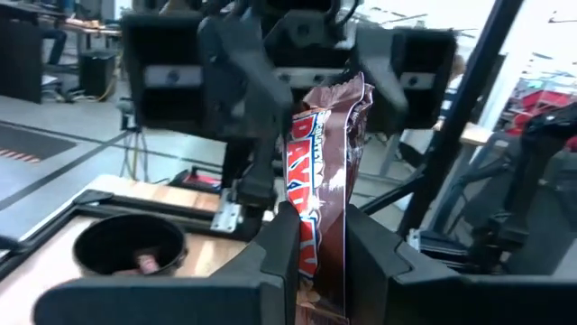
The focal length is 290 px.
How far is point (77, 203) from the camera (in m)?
0.62
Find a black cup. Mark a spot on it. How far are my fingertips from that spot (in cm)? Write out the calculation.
Where the fingertips would meet: pixel (318, 216), depth ≈ 11.0 cm
Black cup: pixel (127, 234), depth ≈ 47.5 cm
Forward = object depth - fingertip depth = 47.5 - 11.0 = 36.5 cm
Right of the fingertips ≈ -27.8 cm
Down from the fingertips ≈ 9.4 cm
Straight-line distance = sqrt(forward^2 + right^2 + down^2) = sqrt(36.5^2 + (-27.8)^2 + 9.4^2) = 46.8 cm
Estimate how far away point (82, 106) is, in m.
3.70
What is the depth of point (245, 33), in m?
0.14
